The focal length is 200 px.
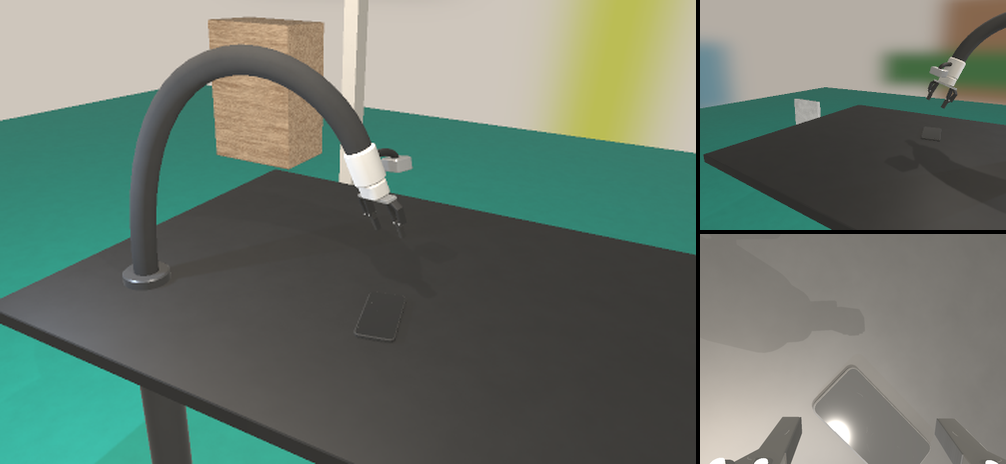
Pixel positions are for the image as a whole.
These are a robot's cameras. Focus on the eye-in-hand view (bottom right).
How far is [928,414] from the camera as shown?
267mm

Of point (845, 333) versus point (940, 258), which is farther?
point (940, 258)

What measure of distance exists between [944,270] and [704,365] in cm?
32.9

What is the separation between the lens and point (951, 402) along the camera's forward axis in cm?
27.6

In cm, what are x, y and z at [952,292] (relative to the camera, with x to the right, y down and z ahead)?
(14.4, -8.1, 29.2)

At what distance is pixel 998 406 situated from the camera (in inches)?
11.48

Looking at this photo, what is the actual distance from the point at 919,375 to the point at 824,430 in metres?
0.14

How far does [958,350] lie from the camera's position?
285mm

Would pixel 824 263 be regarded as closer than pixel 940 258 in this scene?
Yes

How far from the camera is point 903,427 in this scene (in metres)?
0.25

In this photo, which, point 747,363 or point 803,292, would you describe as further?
point 803,292

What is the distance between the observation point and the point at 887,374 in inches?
10.21

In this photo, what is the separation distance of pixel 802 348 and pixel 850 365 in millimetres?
62

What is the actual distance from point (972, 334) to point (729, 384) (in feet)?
1.06

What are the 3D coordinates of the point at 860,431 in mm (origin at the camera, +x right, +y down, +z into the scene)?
(9, 97, 237)

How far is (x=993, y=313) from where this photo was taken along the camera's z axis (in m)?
0.30

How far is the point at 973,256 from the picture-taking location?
1.002 ft
